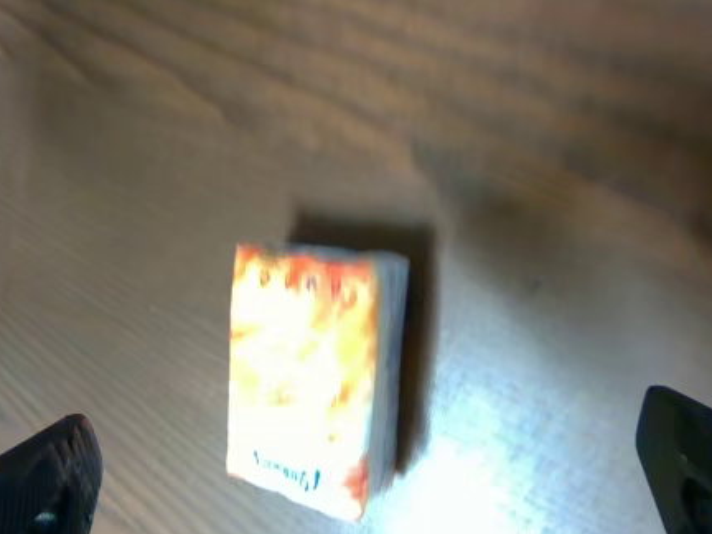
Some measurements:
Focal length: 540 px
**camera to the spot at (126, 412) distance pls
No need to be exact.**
Roughly 0.24 m from the viewpoint.

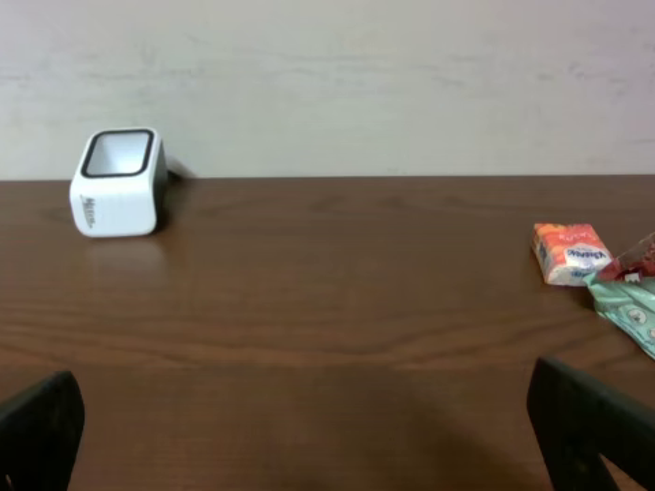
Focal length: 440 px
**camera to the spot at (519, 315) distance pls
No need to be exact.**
Roughly 0.38 m from the viewpoint.

